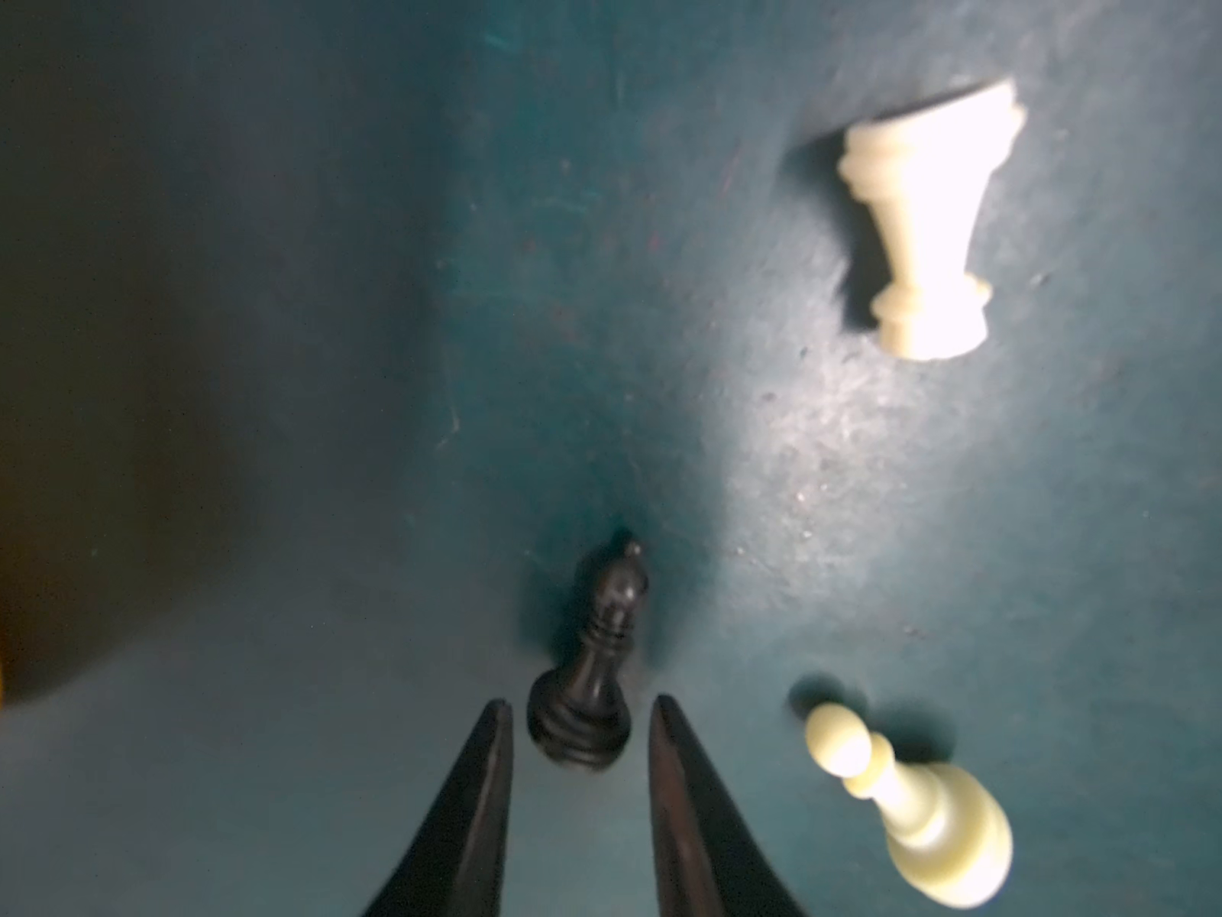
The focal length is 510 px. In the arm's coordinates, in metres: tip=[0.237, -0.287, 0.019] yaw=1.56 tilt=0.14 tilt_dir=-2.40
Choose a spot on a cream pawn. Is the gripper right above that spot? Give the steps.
Cream pawn: at (909, 811)
Going straight down, the gripper lands at: (580, 736)
Gap right in the image ≈ 0.059 m
Gap up in the image ≈ -0.008 m
Image right, in the arm's axes = (cos(yaw), sin(yaw)) = (cos(1.56), sin(1.56)) = (0.011, 1.000)
Image up, in the arm's axes = (-sin(yaw), cos(yaw)) = (-1.000, 0.011)
Move = gap right × image right + gap up × image up = 0.059 × (0.011, 1.000) + (-0.008) × (-1.000, 0.011) = (0.009, 0.059) m
Target = tip + move = (0.237, -0.287) + (0.009, 0.059) = (0.246, -0.228) m
Length of the move = √(0.009² + 0.059²) = 0.060 m
Lined up (within 0.02 m)? 0.060 ≥ 0.02, so no
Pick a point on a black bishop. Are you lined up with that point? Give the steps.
Black bishop: at (607, 613)
Going straight down, the gripper lands at: (580, 736)
Gap right in the image ≈ 0.005 m
Gap up in the image ≈ 0.024 m
Image right, in the arm's axes = (cos(yaw), sin(yaw)) = (cos(1.56), sin(1.56)) = (0.011, 1.000)
Image up, in the arm's axes = (-sin(yaw), cos(yaw)) = (-1.000, 0.011)
Move = gap right × image right + gap up × image up = 0.005 × (0.011, 1.000) + 0.024 × (-1.000, 0.011) = (-0.024, 0.005) m
Target = tip + move = (0.237, -0.287) + (-0.024, 0.005) = (0.213, -0.282) m
Length of the move = √((-0.024)² + 0.005²) = 0.025 m
Lined up (within 0.02 m)? 0.025 ≥ 0.02, so no
